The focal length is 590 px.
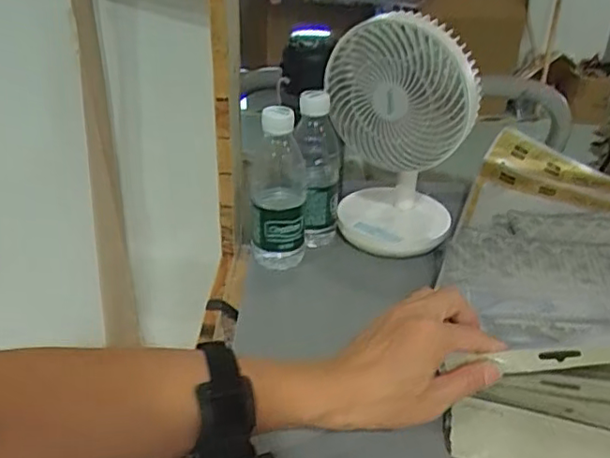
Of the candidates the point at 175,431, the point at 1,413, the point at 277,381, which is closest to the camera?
the point at 1,413

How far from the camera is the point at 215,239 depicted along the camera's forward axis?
688 millimetres

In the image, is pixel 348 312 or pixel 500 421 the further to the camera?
pixel 348 312

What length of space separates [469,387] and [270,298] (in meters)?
0.278

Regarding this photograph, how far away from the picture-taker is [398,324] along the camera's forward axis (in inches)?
16.83

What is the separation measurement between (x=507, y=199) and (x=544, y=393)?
13.67 inches

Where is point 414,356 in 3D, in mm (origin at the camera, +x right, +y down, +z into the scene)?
(76, 89, 414)

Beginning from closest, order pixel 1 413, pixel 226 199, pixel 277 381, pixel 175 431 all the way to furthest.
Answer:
pixel 1 413 < pixel 175 431 < pixel 277 381 < pixel 226 199

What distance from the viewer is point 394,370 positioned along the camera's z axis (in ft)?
1.344

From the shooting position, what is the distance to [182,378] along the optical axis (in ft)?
1.212

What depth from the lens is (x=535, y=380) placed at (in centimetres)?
46.3

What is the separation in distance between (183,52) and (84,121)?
0.139 meters

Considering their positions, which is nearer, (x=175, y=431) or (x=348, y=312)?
(x=175, y=431)

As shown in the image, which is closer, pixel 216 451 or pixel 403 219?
pixel 216 451

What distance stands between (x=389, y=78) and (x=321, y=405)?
35.1 cm

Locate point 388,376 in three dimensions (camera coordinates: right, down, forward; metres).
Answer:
(0.057, 0.102, 0.408)

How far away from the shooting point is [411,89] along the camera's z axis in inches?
24.14

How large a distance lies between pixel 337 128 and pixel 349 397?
1.138ft

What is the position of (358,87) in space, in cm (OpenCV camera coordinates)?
(5.7, -15.1, 63.3)

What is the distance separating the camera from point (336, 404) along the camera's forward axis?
0.397 m

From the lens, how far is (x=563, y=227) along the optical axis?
70.7 centimetres

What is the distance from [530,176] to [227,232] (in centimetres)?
42.7

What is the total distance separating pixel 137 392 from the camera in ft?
1.126
